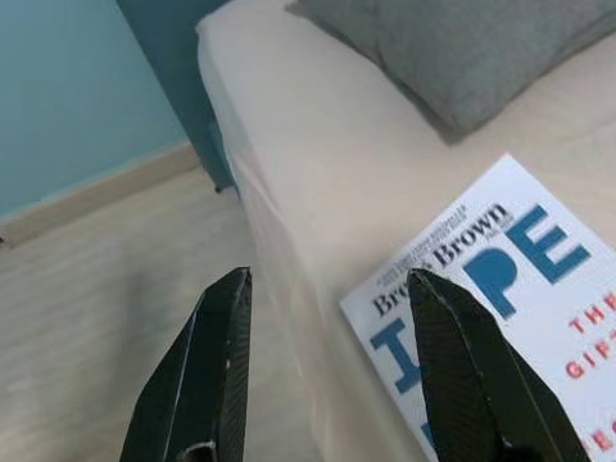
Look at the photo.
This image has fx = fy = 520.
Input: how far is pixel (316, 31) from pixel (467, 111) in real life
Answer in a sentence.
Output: The direct distance between pixel (467, 111) and pixel (316, 31) works out to 21.7 cm.
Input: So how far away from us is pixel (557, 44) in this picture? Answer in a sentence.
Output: From where the picture was taken, pixel (557, 44) is about 40.1 cm away.
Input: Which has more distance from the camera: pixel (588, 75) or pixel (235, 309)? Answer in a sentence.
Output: Of pixel (235, 309) and pixel (588, 75), the one sitting further away is pixel (588, 75).
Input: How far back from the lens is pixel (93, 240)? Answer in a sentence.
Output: The distance from the camera to pixel (93, 240) is 94.3 cm.
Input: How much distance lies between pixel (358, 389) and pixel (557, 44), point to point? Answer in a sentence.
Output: The 3D distance between pixel (358, 389) and pixel (557, 44) comes to 29.5 cm.
